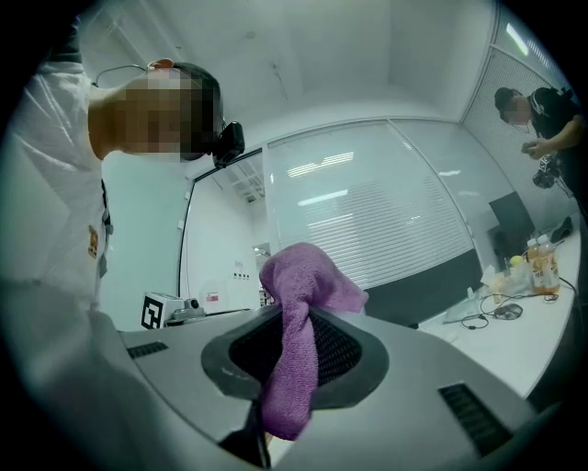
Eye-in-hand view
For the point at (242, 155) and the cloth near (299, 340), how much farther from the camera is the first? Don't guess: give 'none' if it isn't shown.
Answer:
112cm
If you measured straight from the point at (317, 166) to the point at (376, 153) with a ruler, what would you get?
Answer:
49cm
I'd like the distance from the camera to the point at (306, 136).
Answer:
114cm
